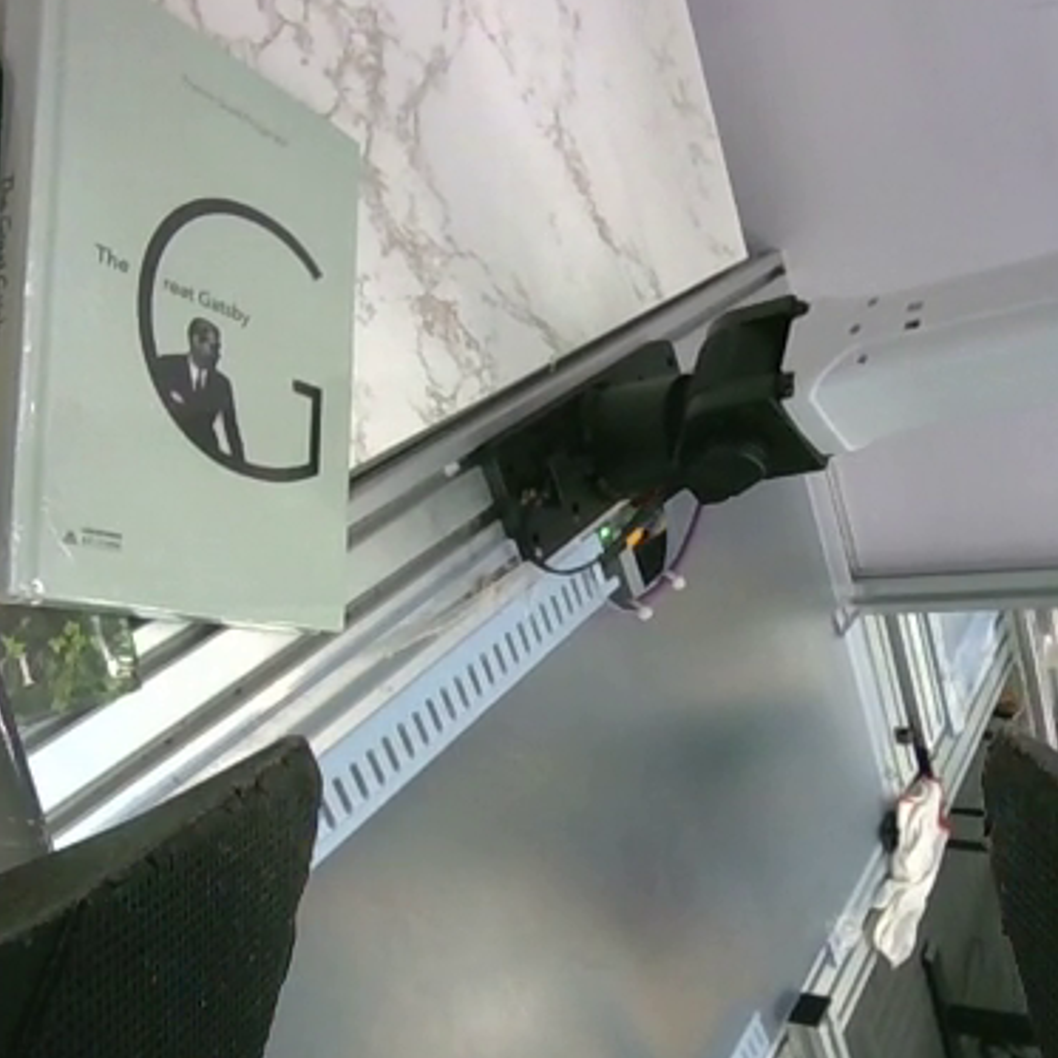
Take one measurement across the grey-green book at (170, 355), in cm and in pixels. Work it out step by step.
Actual span ~ 21.4 cm
Opposite edges: (159, 613), (186, 26)
Span in pixels = sqrt((186 - 159)**2 + (613 - 26)**2) = 588 px
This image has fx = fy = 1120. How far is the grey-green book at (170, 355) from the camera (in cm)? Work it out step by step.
Distance = focal length * actual span / span in pixels = 1120 * 21.4 / 588 = 40.8 cm
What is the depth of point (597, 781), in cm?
63.7
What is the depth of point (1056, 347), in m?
0.456
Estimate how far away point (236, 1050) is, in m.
0.120
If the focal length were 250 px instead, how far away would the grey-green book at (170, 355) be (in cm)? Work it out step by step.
Distance = focal length * actual span / span in pixels = 250 * 21.4 / 588 = 9.1 cm
